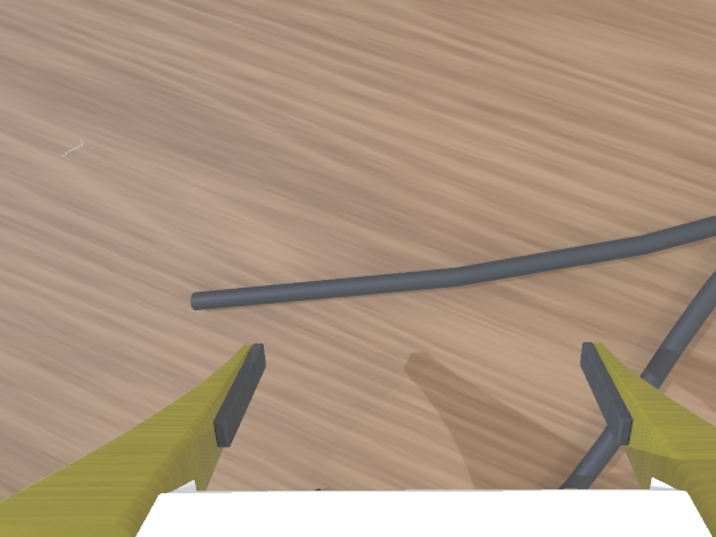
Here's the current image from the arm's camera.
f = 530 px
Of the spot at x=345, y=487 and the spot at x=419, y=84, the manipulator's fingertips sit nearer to the spot at x=345, y=487.
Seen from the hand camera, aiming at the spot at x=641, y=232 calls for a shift up.
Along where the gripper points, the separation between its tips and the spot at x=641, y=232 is 1.5 inches.
